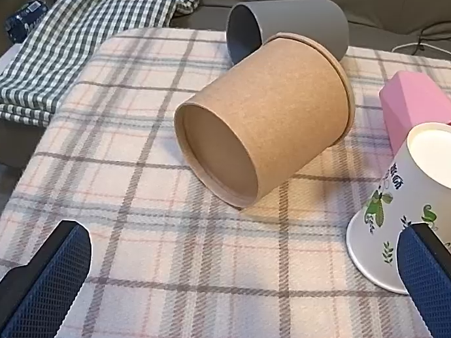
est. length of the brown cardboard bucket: 116 mm
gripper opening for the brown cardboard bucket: 72 mm
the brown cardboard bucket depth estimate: 211 mm
